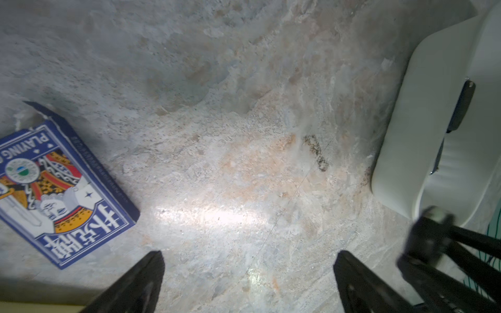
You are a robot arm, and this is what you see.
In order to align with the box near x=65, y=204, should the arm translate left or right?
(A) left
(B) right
(A)
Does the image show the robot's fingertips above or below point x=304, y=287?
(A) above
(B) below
(A)
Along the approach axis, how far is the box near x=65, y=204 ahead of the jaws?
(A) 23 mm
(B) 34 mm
(B)
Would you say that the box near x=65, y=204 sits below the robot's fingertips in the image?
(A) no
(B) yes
(A)
